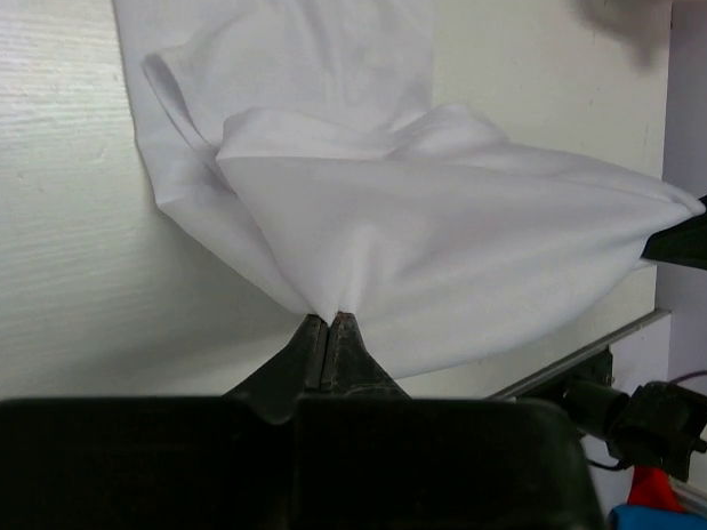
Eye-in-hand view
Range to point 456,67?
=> ~389 millimeters.
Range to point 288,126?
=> ~291 millimeters.
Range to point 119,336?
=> ~265 millimeters.
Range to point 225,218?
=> ~253 millimeters.
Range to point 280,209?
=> ~189 millimeters.
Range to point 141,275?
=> ~268 millimeters.
